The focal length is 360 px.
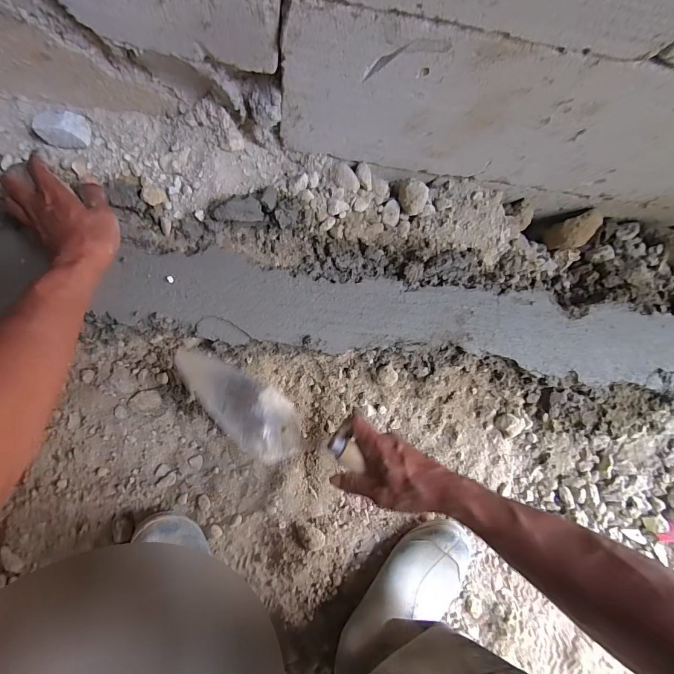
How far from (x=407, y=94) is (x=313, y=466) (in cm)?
45.1

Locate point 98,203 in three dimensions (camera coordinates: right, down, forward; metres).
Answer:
(-0.248, -0.136, 0.380)

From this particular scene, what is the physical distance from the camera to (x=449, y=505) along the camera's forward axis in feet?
1.12

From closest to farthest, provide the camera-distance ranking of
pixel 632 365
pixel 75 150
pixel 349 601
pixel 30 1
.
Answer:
pixel 30 1
pixel 75 150
pixel 349 601
pixel 632 365

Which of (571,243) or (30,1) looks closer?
(30,1)

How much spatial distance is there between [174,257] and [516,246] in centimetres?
48.6

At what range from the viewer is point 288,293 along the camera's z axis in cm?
48.4

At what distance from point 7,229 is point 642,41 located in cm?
65.3

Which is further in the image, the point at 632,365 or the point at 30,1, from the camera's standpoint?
the point at 632,365

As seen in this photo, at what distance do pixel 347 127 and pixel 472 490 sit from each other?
0.41 meters

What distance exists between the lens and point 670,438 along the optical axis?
23.36 inches

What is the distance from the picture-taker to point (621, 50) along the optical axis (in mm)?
322

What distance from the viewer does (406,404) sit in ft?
1.78

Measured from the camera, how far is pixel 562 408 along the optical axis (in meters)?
0.56

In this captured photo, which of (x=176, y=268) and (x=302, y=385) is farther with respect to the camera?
(x=302, y=385)

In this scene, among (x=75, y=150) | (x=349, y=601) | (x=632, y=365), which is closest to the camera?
(x=75, y=150)

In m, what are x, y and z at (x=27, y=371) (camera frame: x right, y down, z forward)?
(-0.228, 0.026, 0.256)

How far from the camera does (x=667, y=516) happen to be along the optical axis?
0.60m

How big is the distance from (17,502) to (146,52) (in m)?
0.54

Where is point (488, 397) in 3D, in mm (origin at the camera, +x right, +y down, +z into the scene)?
(227, 95, 553)

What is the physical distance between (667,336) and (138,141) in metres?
0.78

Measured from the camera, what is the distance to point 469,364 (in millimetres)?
535

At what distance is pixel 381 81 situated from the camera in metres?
0.36
